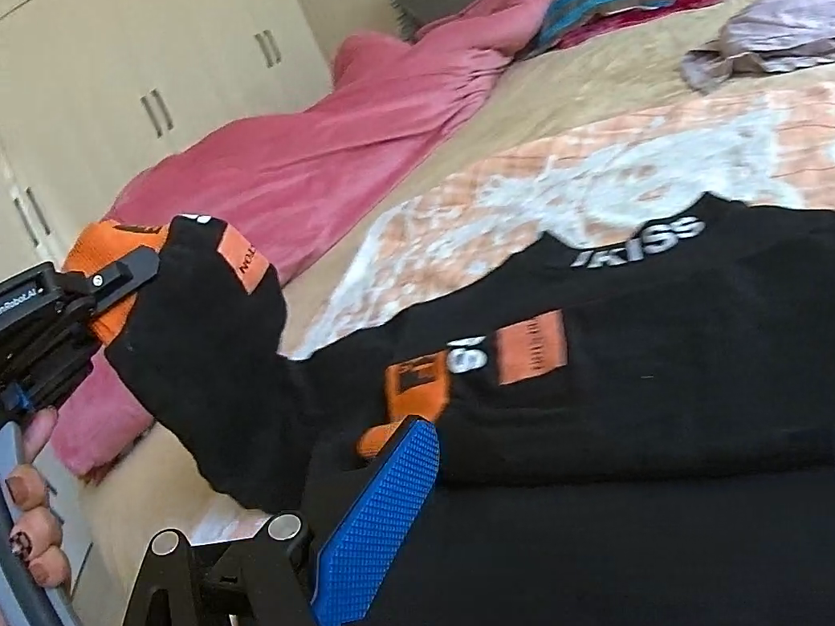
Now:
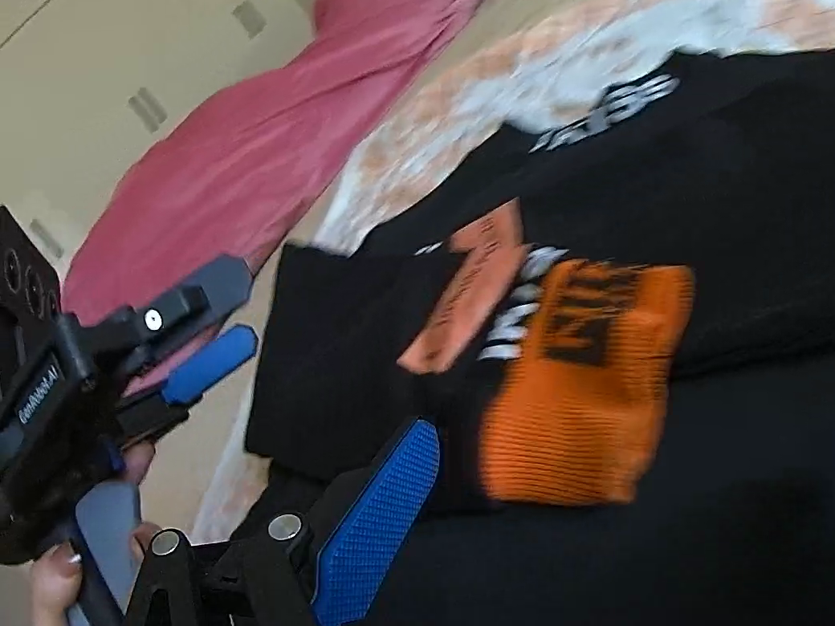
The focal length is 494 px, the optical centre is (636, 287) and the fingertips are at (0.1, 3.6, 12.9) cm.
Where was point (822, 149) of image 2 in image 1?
[828, 304]
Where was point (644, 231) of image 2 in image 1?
[674, 356]
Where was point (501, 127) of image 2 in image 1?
[541, 236]
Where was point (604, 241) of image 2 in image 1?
[641, 361]
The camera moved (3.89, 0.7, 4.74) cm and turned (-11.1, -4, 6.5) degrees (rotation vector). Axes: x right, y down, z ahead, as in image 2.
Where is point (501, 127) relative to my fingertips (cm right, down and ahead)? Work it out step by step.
In image 1: (541, 236)
Lens distortion: too large to triangulate
Depth by eye ≈ 32.5 cm
Right of the camera ≈ -9.5 cm
Down from the camera ≈ -11.2 cm
Offset = (right, down, depth) - fingertips = (-9.5, -11.2, 32.5) - (0.1, 3.6, 12.9) = (-9.6, -14.8, 19.6) cm
Would the fingertips close on that exact spot? no
